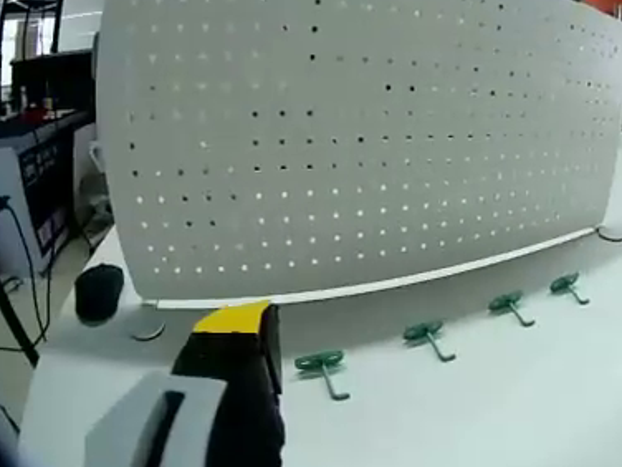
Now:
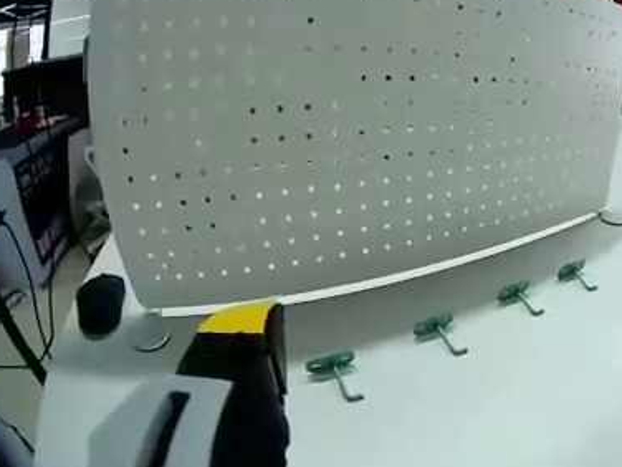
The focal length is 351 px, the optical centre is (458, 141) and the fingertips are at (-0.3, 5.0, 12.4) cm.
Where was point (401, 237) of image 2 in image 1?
[396, 244]
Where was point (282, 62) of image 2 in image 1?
[287, 68]
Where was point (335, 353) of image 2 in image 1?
[323, 352]
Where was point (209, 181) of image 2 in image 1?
[211, 180]
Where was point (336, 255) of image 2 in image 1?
[332, 259]
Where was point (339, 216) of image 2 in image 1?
[337, 220]
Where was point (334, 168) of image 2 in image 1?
[333, 173]
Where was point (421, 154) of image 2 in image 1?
[418, 164]
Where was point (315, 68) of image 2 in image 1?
[319, 76]
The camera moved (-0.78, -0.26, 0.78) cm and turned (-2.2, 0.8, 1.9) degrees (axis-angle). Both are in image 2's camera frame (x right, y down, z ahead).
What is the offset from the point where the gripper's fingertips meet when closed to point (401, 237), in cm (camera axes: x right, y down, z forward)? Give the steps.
Match in image 1: (396, 244)
Lens distortion: small
With the camera's turn undone = (396, 244) rotated by (2.2, -0.8, -1.9) degrees = (395, 232)
Parallax in x = 395 - 401 = -6 px, too small to triangulate
Depth: about 37.4 cm
Right of the camera: about -6.3 cm
Down from the camera: about 10.7 cm
Offset = (right, down, depth) - fingertips = (-6.3, 10.7, 37.4) - (-0.3, 5.0, 12.4) = (-6.0, 5.7, 25.0) cm
Would the fingertips close on that exact spot? no
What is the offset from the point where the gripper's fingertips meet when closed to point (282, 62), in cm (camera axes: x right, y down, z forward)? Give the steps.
Match in image 1: (287, 68)
Lens distortion: too large to triangulate
Depth: about 26.8 cm
Right of the camera: about -15.1 cm
Down from the camera: about -6.8 cm
Offset = (right, down, depth) - fingertips = (-15.1, -6.8, 26.8) - (-0.3, 5.0, 12.4) = (-14.8, -11.8, 14.4) cm
Would the fingertips close on that exact spot? no
